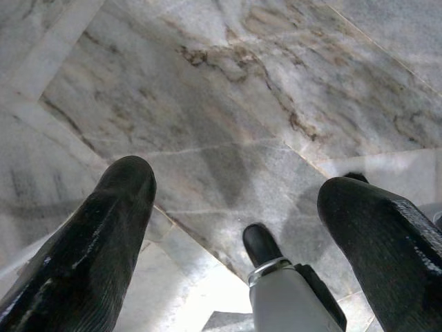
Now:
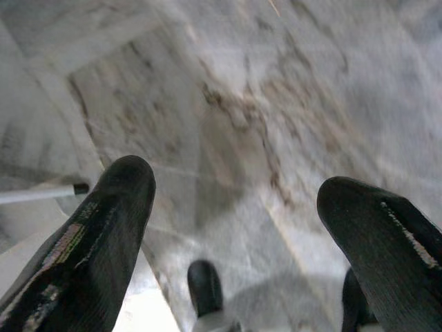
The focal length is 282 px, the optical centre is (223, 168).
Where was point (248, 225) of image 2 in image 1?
[284, 176]
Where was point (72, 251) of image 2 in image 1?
on the gripper
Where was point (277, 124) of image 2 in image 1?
[275, 60]
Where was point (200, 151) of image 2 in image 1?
[207, 120]
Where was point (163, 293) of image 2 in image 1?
[228, 268]
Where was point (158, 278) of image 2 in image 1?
[218, 256]
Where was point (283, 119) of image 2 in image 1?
[279, 51]
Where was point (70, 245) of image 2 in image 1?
on the gripper
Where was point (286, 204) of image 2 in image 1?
[314, 140]
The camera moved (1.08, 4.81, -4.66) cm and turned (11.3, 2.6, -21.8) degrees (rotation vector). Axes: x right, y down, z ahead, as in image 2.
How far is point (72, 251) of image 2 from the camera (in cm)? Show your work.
Match in image 1: it moves with the camera, so can't triangulate
Depth by eye ≈ 5.6 cm
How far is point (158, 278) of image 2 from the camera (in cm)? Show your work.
Match in image 1: (218, 256)
Lens distortion: small
With the camera's turn undone = (218, 256) rotated by (-11.3, -2.6, 21.8) degrees = (158, 309)
Disparity in y = 309 - 278 = 31 px
Pixels from centre = 309 - 168 = 141 px
Depth = (focal length · move down - pixels from centre · move ahead) / disparity = (282 · 4.81 - 141 · (-4.66)) / 31 = (1356.42 - (-657.06)) / 31 = 2013.48 / 31 = 65.0 cm
